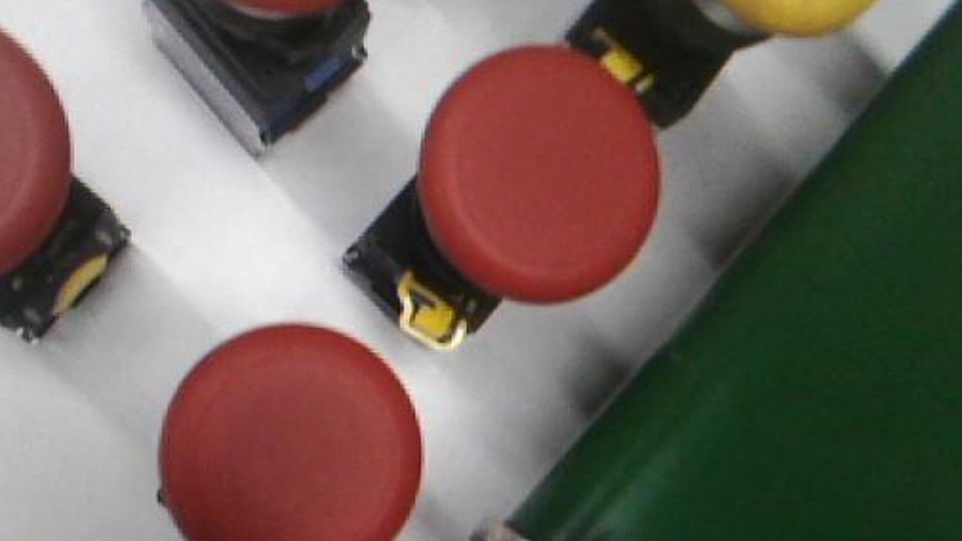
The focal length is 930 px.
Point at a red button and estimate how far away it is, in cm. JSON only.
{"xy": [540, 166], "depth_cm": 14.1}
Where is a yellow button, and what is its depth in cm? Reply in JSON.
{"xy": [776, 16], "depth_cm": 15.1}
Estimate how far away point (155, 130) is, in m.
0.205
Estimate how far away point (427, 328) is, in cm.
18.0
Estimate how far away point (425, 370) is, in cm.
21.5
